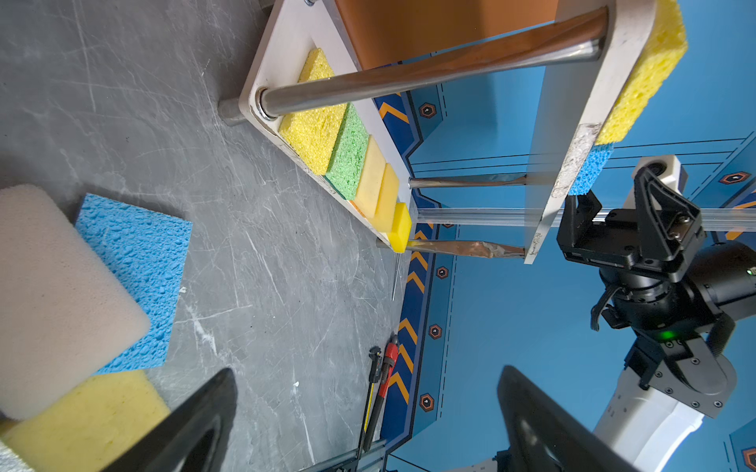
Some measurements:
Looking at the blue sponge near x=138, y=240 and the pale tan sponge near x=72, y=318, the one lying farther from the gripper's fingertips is the blue sponge.
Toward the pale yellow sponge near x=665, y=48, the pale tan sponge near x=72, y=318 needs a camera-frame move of 33.9 centimeters right, 14.0 centimeters up and 2.6 centimeters back.
